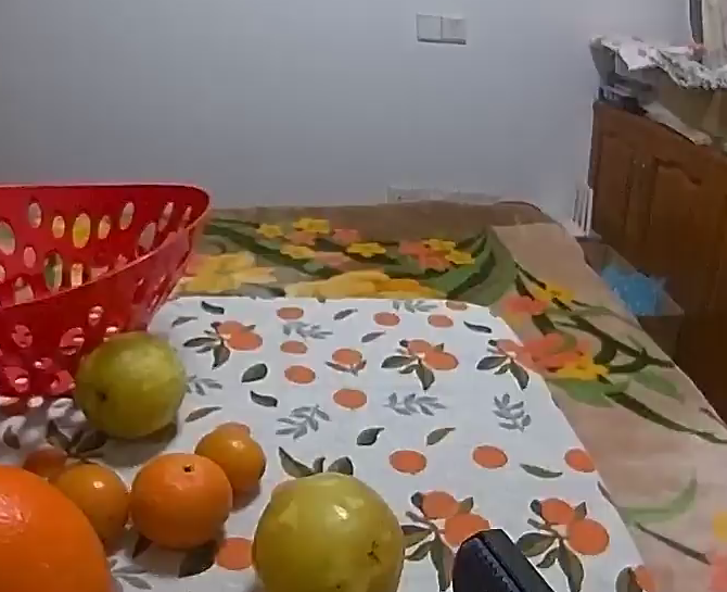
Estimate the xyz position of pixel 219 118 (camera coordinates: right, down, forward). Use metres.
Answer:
(-0.466, -0.603, 2.179)

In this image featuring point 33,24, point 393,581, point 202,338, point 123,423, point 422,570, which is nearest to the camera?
point 393,581

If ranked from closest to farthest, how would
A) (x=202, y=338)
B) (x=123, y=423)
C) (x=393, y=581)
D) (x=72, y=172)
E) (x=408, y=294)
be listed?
1. (x=393, y=581)
2. (x=123, y=423)
3. (x=202, y=338)
4. (x=408, y=294)
5. (x=72, y=172)

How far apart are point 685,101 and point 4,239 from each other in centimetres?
182.7

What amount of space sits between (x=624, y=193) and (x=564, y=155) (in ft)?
1.090

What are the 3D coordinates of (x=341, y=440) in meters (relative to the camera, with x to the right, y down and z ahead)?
(-0.011, 0.081, 0.376)

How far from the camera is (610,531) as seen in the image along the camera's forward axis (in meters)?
0.322

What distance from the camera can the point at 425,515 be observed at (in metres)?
0.325

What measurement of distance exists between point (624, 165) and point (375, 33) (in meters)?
0.930

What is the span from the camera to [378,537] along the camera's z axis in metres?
0.240

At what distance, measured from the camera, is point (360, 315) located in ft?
1.708

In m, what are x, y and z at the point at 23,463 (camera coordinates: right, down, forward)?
(-0.183, 0.092, 0.323)

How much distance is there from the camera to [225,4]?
2.017 m

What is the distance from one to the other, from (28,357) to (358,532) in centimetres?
21.3

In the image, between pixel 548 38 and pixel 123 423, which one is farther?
pixel 548 38

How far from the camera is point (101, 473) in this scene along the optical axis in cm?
28.2

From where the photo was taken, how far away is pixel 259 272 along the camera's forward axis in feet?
4.250

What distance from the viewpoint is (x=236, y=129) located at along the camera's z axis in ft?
7.227

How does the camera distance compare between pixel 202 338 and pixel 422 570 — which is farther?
pixel 202 338

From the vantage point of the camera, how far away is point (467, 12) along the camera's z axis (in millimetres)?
2131

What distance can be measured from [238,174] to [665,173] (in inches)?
55.92

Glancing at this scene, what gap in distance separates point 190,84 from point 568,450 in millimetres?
2026

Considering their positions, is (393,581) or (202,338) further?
(202,338)
